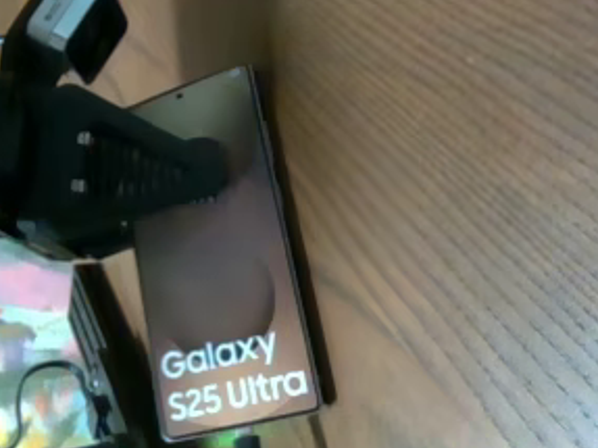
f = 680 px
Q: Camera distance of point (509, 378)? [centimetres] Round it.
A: 20 centimeters
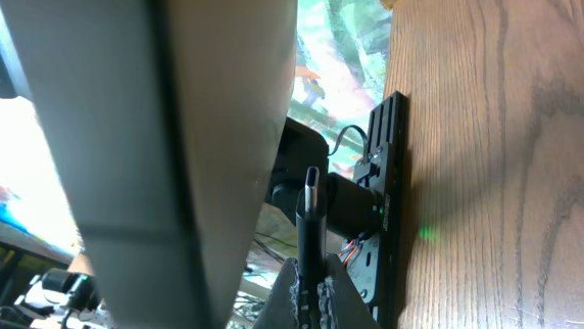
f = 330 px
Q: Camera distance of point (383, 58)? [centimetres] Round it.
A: 87 centimeters
